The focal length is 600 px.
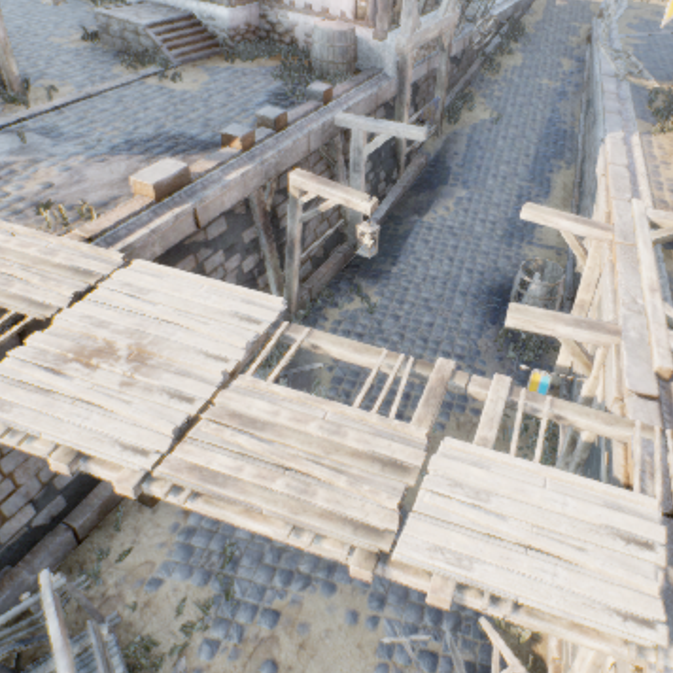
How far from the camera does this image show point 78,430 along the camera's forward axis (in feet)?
19.1

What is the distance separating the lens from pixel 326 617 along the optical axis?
817 cm

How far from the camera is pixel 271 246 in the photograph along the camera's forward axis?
1120cm

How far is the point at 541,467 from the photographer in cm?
534

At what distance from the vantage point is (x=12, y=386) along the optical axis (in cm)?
627

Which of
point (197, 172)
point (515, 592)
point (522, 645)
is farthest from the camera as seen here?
point (197, 172)

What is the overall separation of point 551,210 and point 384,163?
643 cm

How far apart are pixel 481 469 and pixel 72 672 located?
3906mm

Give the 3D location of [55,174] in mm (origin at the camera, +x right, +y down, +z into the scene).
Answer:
(-4147, -2520, 9838)

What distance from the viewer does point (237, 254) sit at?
10.6m

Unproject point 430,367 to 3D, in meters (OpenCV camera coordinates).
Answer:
(1.04, 0.31, 6.47)

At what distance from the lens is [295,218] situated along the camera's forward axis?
10405 mm

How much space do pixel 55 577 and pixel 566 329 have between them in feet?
19.3

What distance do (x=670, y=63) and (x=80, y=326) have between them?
57.3ft

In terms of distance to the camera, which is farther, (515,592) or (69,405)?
(69,405)

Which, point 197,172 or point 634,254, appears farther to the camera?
point 197,172

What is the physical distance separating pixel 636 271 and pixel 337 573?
18.9ft

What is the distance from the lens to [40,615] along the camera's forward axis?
675 centimetres

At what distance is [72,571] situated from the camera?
8793 millimetres

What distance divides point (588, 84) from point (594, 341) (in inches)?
568

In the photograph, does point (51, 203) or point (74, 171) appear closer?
point (51, 203)

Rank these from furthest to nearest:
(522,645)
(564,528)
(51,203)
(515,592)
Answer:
1. (51,203)
2. (522,645)
3. (564,528)
4. (515,592)

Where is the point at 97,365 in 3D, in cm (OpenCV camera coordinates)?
(-224, 23, 646)
